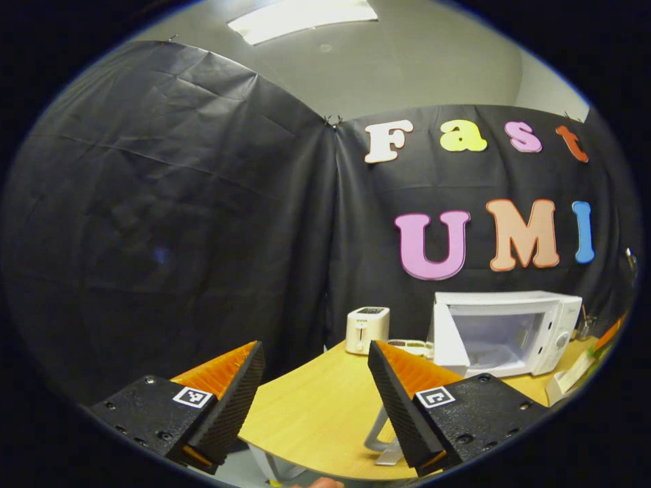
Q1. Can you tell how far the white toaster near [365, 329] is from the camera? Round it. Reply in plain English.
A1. Its depth is about 0.62 m.

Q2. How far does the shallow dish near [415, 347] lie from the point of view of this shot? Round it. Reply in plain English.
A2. Estimated at 0.66 m.

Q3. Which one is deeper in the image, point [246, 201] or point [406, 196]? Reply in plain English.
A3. Point [406, 196] is further away.

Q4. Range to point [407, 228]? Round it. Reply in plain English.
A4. Somewhere near 0.85 m.

